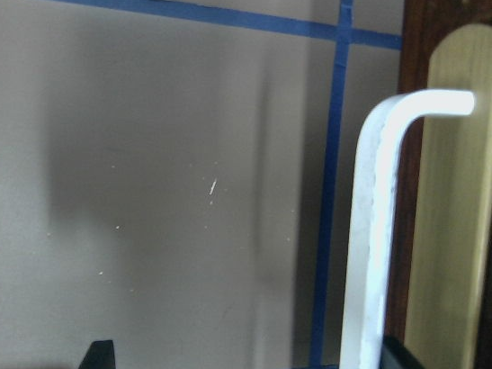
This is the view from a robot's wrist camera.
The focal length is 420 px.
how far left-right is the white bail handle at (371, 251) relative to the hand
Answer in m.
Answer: 0.044 m to the right
